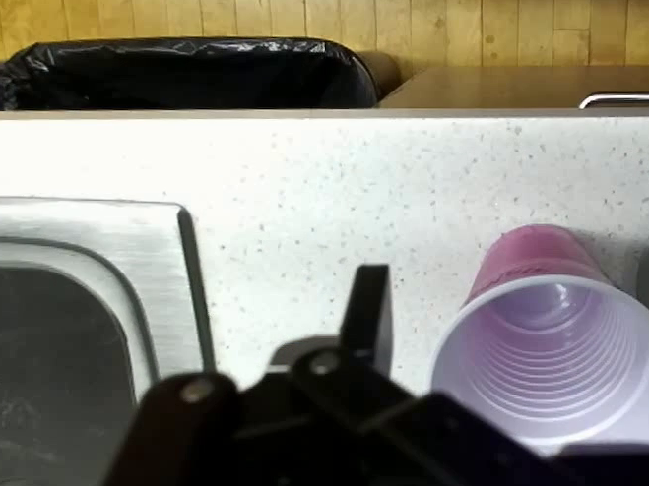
[request] Is distance camera to point (566, 228) smaller than 50 centimeters?
(a) No
(b) Yes
[reply] (b)
[request] Between point (110, 235) and point (9, 11), what's the distance?
(a) 77.4 centimeters
(b) 108.5 centimeters
[reply] (b)
[request] How far away from the viewer does point (110, 235) sit?
(a) 75.5 centimeters
(b) 39.6 centimeters
[reply] (b)
[request] depth check: point (326, 48) beyond point (376, 118)?
(a) No
(b) Yes
[reply] (b)
[request] Please tell me the depth of point (403, 226) as seen from the camera.
(a) 68.1 centimeters
(b) 36.5 centimeters
(c) 19.6 centimeters
[reply] (b)
[request] What's the camera depth reading for point (11, 17)?
(a) 71.9 centimeters
(b) 132.2 centimeters
(c) 21.3 centimeters
(d) 39.2 centimeters
[reply] (b)
